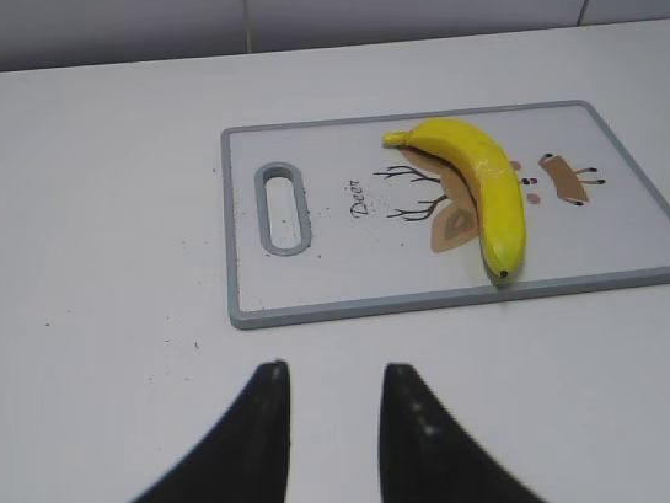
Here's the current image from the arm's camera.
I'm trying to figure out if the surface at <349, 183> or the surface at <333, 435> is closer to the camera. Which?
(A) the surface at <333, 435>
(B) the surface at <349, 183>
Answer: (A) the surface at <333, 435>
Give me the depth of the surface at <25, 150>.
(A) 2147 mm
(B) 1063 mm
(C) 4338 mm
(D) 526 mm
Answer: (D) 526 mm
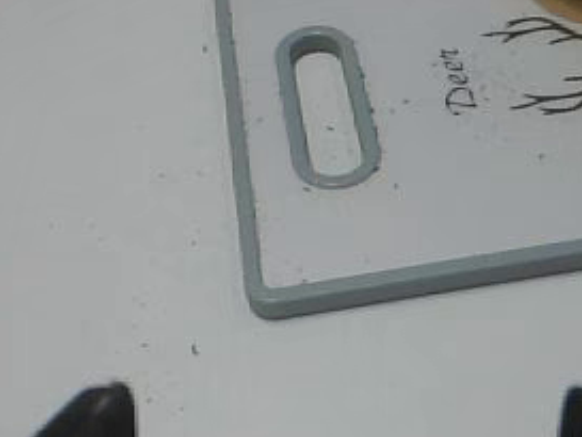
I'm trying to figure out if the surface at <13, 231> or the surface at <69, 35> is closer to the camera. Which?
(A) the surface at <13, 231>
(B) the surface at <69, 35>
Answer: (A) the surface at <13, 231>
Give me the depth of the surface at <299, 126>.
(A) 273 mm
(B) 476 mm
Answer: (B) 476 mm
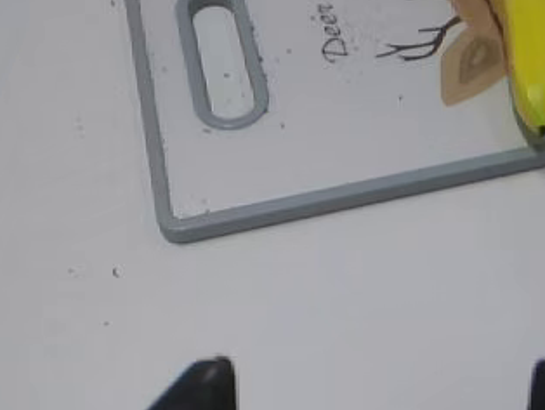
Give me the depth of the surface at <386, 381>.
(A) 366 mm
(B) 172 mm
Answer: (A) 366 mm
